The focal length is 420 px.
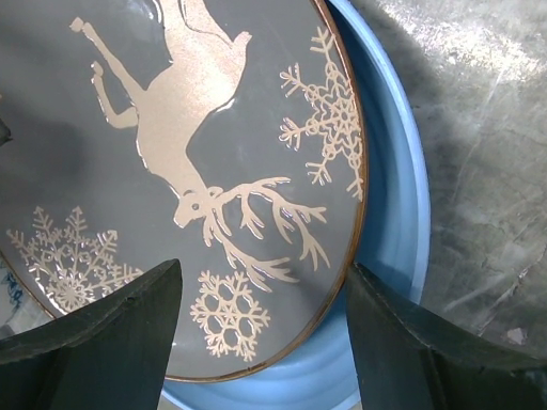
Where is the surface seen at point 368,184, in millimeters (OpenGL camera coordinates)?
(30, 6, -133)

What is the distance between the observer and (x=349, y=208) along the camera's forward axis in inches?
5.39

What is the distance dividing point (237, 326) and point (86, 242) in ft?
0.31

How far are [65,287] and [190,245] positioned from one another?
87mm

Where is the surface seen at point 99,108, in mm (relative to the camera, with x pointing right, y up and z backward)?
(-79, 44, -193)

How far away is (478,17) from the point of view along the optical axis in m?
0.13

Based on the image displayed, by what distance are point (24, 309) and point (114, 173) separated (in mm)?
226

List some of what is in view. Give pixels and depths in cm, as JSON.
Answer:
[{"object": "blue plate", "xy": [395, 233], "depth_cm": 14.0}]

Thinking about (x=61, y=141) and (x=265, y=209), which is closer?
(x=265, y=209)

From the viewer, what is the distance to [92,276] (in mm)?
217

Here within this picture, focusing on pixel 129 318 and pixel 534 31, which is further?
pixel 534 31

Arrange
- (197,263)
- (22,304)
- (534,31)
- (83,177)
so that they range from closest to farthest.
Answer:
(534,31) → (197,263) → (83,177) → (22,304)

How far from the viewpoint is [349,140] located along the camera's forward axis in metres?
0.13

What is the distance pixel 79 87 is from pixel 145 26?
50mm

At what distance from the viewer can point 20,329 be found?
361 millimetres

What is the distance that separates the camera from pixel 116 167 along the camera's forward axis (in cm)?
19.9

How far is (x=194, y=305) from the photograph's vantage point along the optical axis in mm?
191

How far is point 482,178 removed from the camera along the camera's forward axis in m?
0.13
